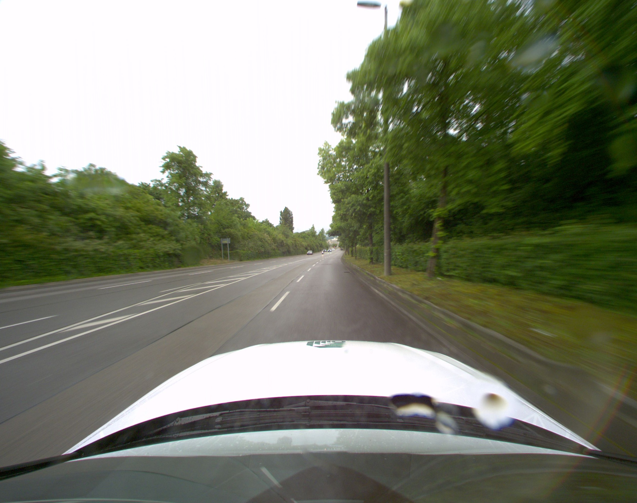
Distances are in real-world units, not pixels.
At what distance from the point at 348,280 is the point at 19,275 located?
1474cm

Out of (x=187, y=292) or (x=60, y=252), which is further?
(x=60, y=252)

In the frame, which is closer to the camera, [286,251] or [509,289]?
[509,289]

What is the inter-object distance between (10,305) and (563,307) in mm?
12922

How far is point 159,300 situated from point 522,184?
14954mm

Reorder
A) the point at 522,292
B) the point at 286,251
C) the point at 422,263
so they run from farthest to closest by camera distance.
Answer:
the point at 286,251 > the point at 422,263 > the point at 522,292

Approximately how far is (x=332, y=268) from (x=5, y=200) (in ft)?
61.4

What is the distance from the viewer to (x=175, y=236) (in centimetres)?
2193

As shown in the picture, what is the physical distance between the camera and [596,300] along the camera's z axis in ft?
11.7

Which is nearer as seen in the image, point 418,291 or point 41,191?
point 418,291

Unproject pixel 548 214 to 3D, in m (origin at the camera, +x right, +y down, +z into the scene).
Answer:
(8.17, -1.28, 8.62)

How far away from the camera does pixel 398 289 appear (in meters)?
7.43

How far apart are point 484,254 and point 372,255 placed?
12.4m

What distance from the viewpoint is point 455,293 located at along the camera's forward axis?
5644 mm

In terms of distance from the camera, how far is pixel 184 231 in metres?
22.9

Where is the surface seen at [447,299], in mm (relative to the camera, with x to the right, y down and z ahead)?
(2780, 1095, 5338)

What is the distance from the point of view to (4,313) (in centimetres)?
590

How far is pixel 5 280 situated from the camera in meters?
10.0

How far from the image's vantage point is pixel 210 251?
28929 millimetres

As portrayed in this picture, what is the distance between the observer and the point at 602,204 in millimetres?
7489

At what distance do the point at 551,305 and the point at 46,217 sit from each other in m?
21.1

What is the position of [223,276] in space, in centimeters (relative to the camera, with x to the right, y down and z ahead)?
(-593, 158, 1421)

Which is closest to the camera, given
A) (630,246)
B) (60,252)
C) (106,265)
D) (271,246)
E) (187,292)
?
(630,246)
